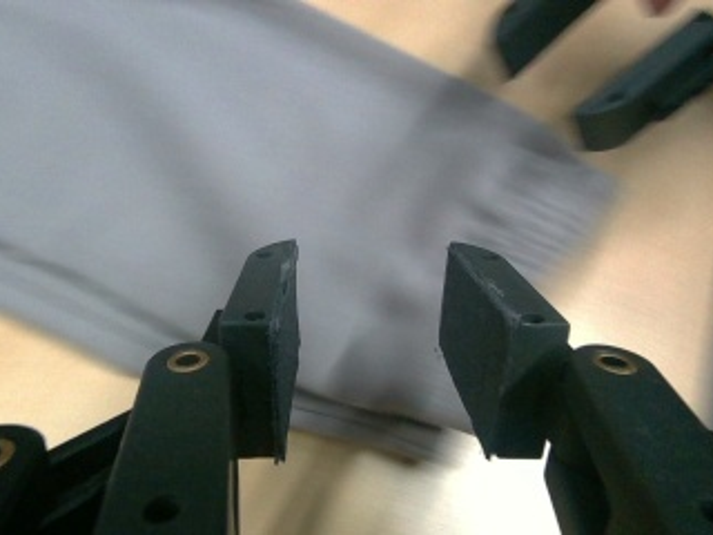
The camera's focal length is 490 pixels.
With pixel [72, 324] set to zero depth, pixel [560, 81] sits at 8.4cm.
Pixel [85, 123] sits 19.7cm from the camera.
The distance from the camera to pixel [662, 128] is 22.6cm.
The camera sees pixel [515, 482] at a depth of 14.3cm.
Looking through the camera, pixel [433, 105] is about 21.9cm away.
